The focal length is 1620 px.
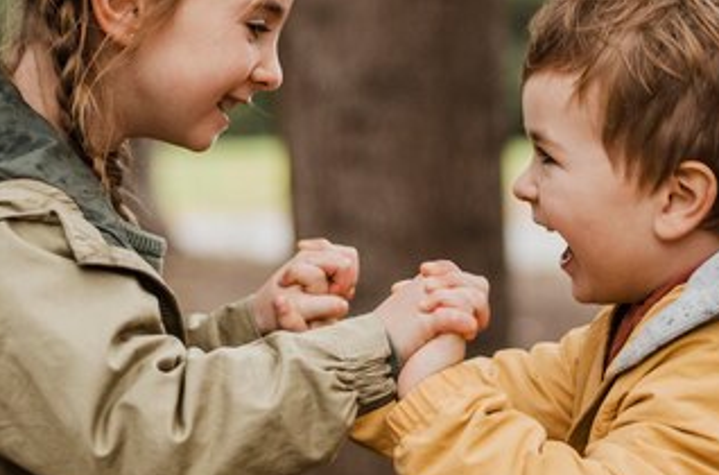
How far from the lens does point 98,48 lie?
7.71 feet

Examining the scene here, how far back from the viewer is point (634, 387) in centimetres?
217

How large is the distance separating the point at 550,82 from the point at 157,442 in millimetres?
770

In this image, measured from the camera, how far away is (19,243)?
2.06 meters

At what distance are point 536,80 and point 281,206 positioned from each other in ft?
58.6

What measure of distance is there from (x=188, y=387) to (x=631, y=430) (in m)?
0.58

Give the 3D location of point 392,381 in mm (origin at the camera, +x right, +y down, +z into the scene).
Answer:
(45, 195, 2210)

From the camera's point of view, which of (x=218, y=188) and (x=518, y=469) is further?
(x=218, y=188)

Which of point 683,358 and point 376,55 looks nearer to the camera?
point 683,358

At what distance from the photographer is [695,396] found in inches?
82.5

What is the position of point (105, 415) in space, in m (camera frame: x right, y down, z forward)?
(-0.32, 0.22, 2.03)

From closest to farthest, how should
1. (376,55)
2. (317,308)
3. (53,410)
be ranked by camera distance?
(53,410)
(317,308)
(376,55)

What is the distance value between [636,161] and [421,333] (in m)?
0.38

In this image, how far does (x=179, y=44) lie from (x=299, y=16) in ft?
9.90

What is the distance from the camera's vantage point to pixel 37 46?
2389 mm

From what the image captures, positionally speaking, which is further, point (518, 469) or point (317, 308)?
point (317, 308)

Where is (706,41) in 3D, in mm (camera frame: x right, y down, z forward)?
(485, -273, 2257)

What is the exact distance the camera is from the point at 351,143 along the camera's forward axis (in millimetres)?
5277

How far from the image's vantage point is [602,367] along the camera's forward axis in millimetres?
2445

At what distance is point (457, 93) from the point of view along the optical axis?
526 centimetres

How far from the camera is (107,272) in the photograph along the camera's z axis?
2.10m

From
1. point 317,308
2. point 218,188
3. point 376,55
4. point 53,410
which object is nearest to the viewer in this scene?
point 53,410

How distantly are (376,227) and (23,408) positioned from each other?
3267mm
